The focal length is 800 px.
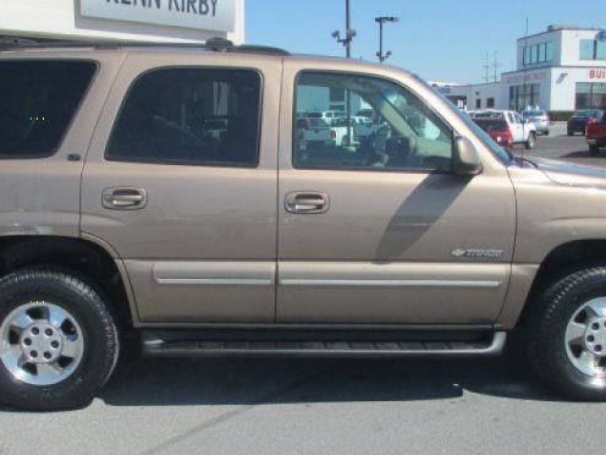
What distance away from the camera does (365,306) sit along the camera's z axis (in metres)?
4.53

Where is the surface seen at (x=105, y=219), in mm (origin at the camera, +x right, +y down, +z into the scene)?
(-1081, -43, 4372)

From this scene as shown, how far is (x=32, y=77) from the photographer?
15.0 ft

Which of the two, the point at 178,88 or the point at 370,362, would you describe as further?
the point at 370,362

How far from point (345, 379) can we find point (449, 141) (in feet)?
5.44

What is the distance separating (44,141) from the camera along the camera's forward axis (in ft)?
14.7

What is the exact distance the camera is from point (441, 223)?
4.48 metres

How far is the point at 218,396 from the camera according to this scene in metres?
4.84

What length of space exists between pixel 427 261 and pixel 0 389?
2509mm

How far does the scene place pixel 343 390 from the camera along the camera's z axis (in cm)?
496

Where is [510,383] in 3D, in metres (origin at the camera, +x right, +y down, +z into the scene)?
(1.30, 0.98, 5.10)

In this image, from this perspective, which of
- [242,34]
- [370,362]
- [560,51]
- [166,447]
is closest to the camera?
[166,447]

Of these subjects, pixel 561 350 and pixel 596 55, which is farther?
pixel 596 55

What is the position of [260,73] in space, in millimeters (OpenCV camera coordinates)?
(-241, -873, 4590)

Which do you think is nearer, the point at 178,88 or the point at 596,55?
the point at 178,88

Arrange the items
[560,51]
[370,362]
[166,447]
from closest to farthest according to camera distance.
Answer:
1. [166,447]
2. [370,362]
3. [560,51]

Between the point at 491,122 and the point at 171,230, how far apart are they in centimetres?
3312

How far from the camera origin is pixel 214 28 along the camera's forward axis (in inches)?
718

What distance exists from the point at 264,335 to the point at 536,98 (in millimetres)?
77787

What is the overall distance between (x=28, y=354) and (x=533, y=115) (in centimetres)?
5441

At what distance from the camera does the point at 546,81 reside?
248 feet

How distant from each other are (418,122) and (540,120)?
2005 inches

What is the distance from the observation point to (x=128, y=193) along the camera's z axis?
4.38 meters
